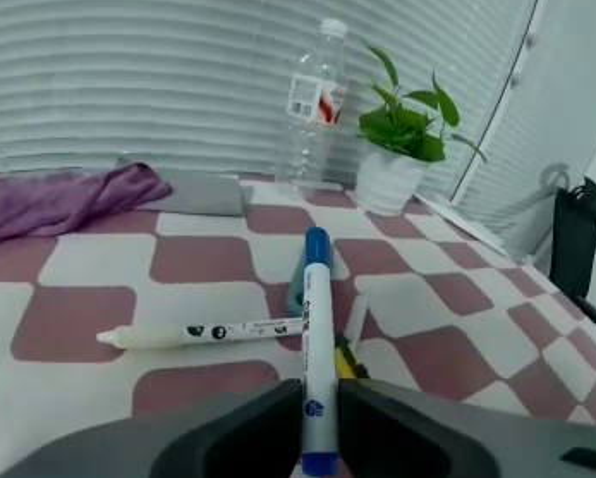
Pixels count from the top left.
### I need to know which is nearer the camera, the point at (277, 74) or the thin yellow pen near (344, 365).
The thin yellow pen near (344, 365) is closer to the camera.

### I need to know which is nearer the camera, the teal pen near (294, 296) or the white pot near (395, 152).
The teal pen is closer to the camera.

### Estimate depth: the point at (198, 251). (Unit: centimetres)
Its depth is about 23.0 cm.

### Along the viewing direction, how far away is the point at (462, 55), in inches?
Estimated at 16.2 in.

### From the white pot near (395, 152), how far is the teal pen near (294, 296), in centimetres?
Looks like 24.2 cm.

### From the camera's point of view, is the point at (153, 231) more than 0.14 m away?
Yes.

